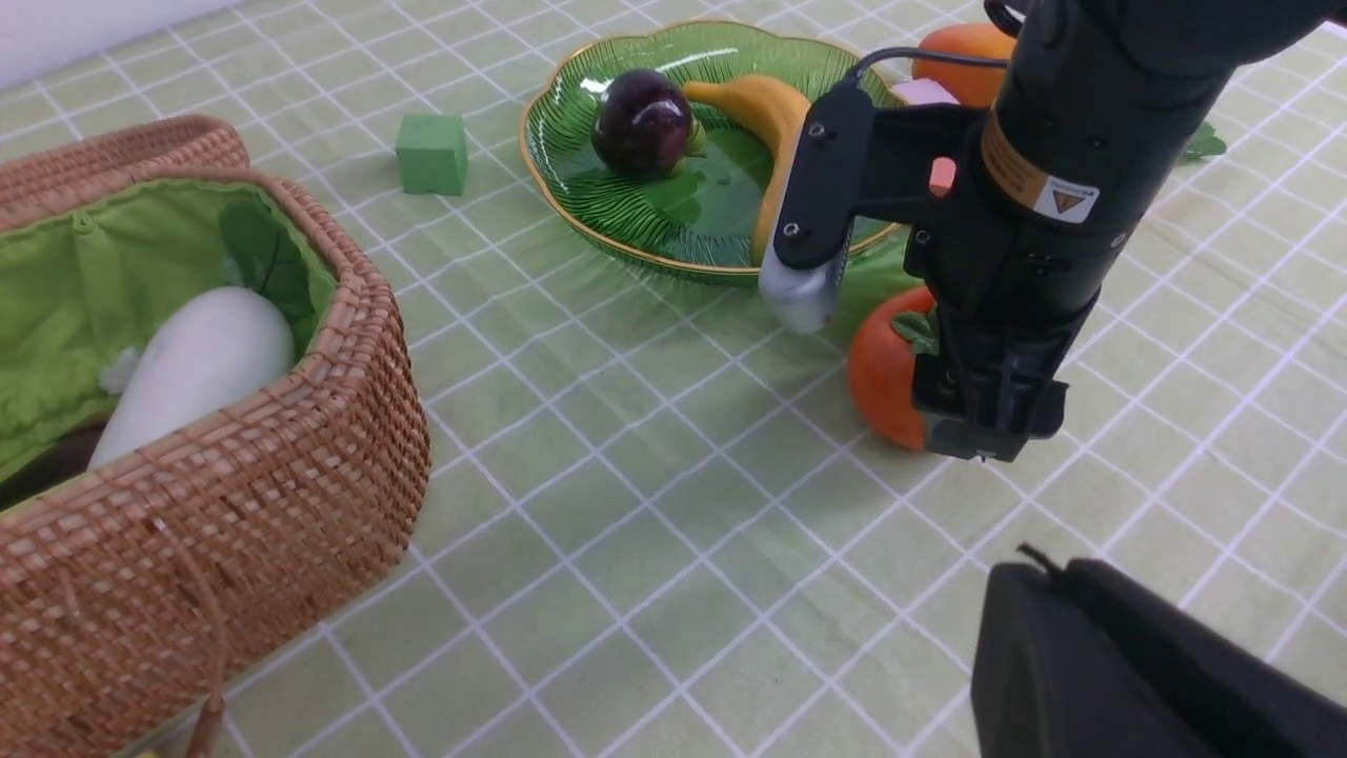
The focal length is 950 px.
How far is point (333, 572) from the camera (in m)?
0.375
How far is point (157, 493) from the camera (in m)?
0.288
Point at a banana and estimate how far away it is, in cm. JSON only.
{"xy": [773, 116], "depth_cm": 59.1}
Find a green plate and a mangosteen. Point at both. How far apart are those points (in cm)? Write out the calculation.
Green plate: at (548, 179), depth ≈ 59.1 cm
Mangosteen: at (643, 120), depth ≈ 58.0 cm
Difference across the image ≈ 6.8 cm
Depth difference = 59.1 - 58.0 = 1.1 cm
Distance = √(difference across the image² + depth difference²) = √(6.8² + 1.1²) = 6.9 cm
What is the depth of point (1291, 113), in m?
0.700
